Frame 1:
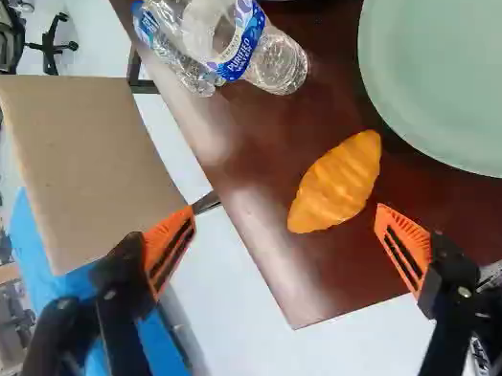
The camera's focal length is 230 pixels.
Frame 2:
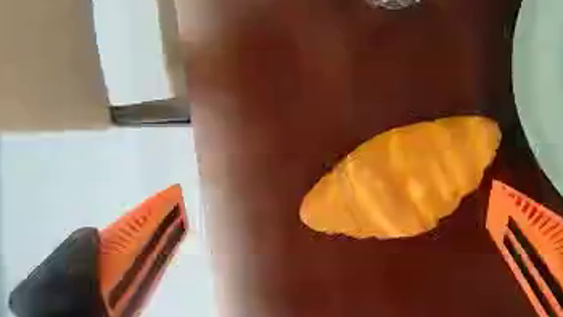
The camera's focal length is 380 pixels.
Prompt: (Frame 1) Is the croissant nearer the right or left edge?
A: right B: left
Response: A

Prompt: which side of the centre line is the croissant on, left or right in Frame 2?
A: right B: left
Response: A

